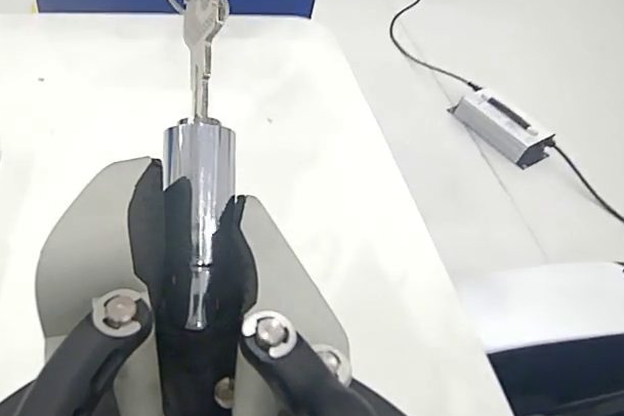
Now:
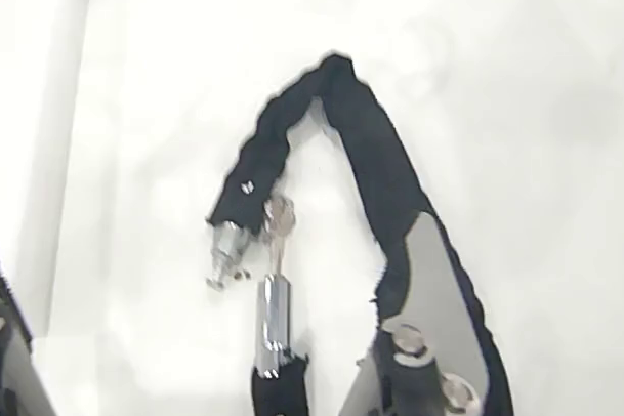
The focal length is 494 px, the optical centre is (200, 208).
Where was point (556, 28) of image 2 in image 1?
[362, 244]
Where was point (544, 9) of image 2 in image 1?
[354, 229]
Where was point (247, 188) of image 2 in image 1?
hidden
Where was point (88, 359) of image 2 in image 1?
out of view
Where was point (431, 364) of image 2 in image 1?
on the gripper
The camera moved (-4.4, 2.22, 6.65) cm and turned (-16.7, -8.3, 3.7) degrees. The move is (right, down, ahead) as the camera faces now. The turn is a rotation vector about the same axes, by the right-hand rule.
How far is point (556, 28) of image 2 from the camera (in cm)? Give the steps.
Match in image 1: (362, 244)
Lens distortion: too large to triangulate
Estimated depth ≈ 31.7 cm
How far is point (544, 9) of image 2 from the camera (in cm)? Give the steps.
Match in image 1: (354, 229)
Lens distortion: too large to triangulate
Estimated depth ≈ 32.4 cm
